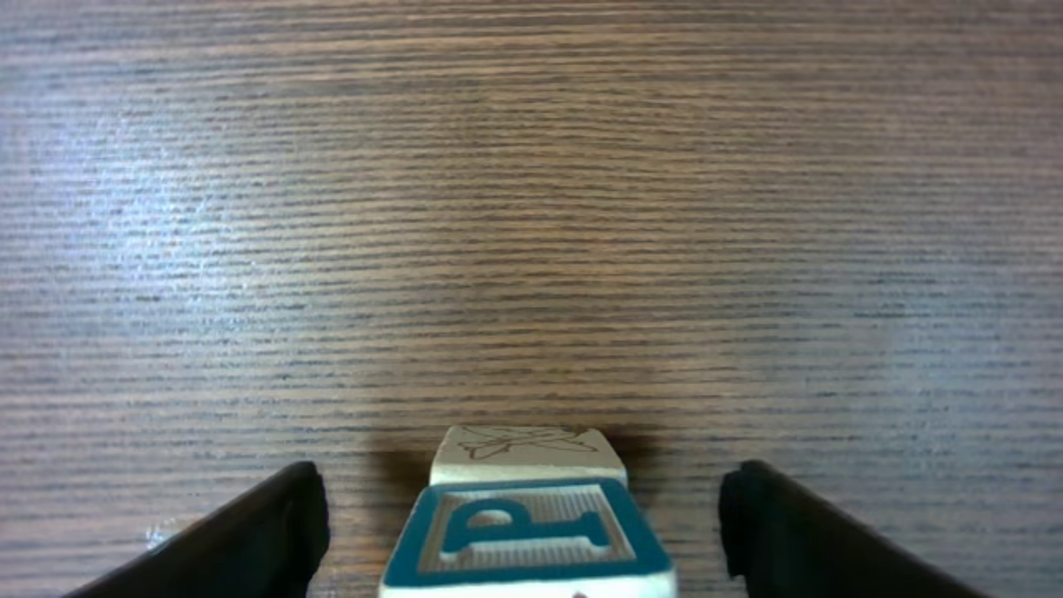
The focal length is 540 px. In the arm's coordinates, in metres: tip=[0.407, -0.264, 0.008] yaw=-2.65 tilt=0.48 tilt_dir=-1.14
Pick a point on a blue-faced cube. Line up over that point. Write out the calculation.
Blue-faced cube: pixel (548, 539)
Spot straight below the gripper: (525, 464)
Error right in the picture ≈ 0.002 m
Error up in the picture ≈ 0.006 m, after correcting for the viewing angle (in raw pixels, the point is below the landing spot)
Picture right, in the arm's axes = (cos(yaw), sin(yaw)) = (cos(-2.65), sin(-2.65)) = (-0.882, -0.472)
Picture up, in the arm's axes = (-sin(yaw), cos(yaw)) = (0.472, -0.882)
Move = error right * picture right + error up * picture up = 0.002 * (-0.882, -0.472) + 0.006 * (0.472, -0.882) = (0.001, -0.006) m
Target = tip + move = (0.407, -0.264) + (0.001, -0.006) = (0.408, -0.270) m
Length of the move = sqrt(0.001^2 + (-0.006)^2) = 0.006 m
Lined up to begin with (within 0.02 m)? 0.006 < 0.02, so yes
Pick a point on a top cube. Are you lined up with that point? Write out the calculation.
Top cube: pixel (489, 454)
Spot straight below the gripper: (525, 464)
Error right in the picture ≈ -0.006 m
Error up in the picture ≈ 0.008 m
Picture right, in the arm's axes = (cos(yaw), sin(yaw)) = (cos(-2.65), sin(-2.65)) = (-0.882, -0.472)
Picture up, in the arm's axes = (-sin(yaw), cos(yaw)) = (0.472, -0.882)
Move = error right * picture right + error up * picture up = -0.006 * (-0.882, -0.472) + 0.008 * (0.472, -0.882) = (0.009, -0.004) m
Target = tip + move = (0.407, -0.264) + (0.009, -0.004) = (0.416, -0.268) m
Length of the move = sqrt(0.009^2 + (-0.004)^2) = 0.010 m
Lined up (within 0.02 m)? 0.010 < 0.02, so yes
